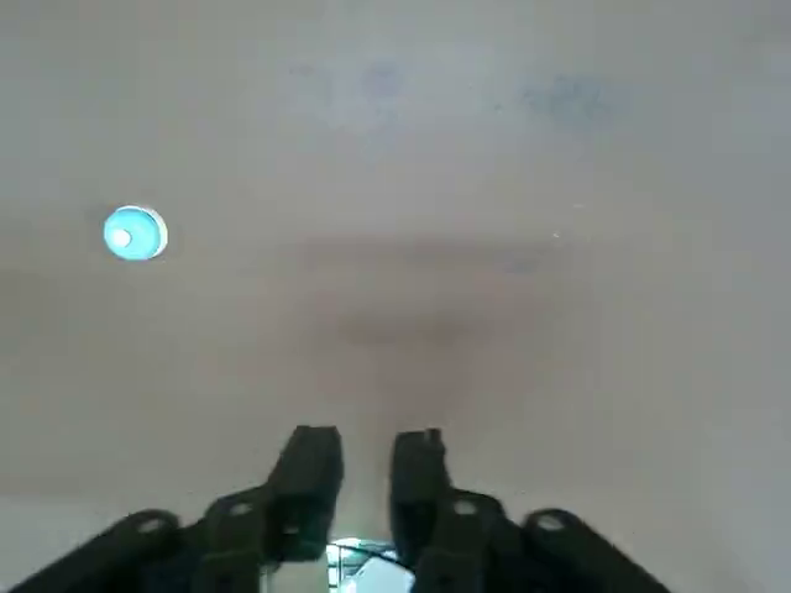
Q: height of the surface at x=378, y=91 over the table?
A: 0.0 cm.
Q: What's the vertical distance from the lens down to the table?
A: 55.3 cm.
